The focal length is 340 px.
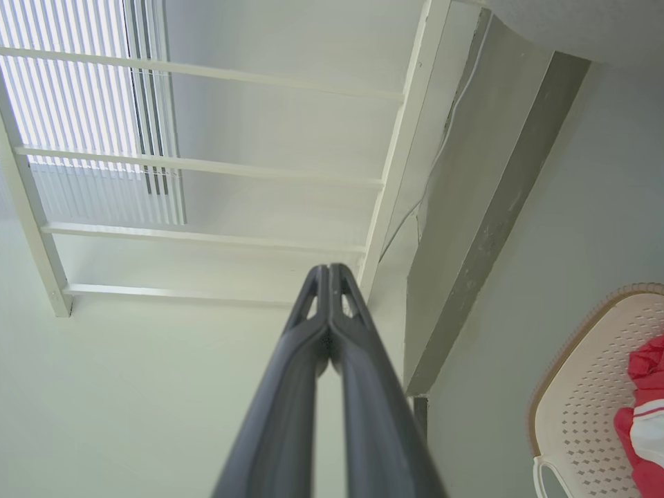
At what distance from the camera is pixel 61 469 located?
2.715ft

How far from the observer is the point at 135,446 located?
0.88 metres

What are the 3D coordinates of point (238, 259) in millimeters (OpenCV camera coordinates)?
(-287, 33, 1028)

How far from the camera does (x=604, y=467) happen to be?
0.42 m

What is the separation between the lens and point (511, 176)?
0.67 m

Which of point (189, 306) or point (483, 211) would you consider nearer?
point (483, 211)

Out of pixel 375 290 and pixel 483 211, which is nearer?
pixel 483 211

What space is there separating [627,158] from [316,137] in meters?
0.69

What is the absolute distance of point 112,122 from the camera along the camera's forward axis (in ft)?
2.59

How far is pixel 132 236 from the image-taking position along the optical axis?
0.81 metres

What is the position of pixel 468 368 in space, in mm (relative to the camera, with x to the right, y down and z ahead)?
(341, 299, 860)

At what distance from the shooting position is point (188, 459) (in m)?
0.90

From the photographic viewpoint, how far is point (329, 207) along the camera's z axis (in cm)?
107.3

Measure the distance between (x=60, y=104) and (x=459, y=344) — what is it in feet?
3.78

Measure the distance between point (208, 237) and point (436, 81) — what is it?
70.8 centimetres

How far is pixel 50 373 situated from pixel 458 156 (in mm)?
1231

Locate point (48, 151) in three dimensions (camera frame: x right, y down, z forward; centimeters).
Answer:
(-61.2, -21.1, 68.6)

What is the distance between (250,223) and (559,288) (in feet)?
2.68

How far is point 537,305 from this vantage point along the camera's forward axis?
0.65 m

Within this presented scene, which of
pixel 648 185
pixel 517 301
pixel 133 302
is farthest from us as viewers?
pixel 133 302

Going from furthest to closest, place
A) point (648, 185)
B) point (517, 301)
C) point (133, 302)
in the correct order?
point (133, 302) → point (517, 301) → point (648, 185)

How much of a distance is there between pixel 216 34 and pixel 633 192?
0.89 metres

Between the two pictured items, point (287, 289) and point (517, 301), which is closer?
point (517, 301)
